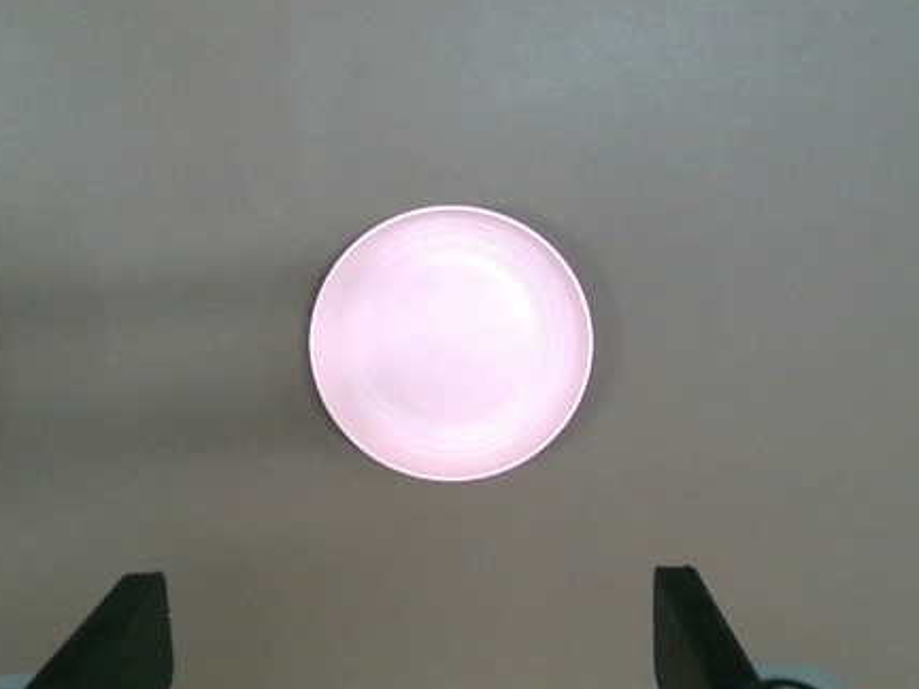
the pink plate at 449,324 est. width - 7.7 inches
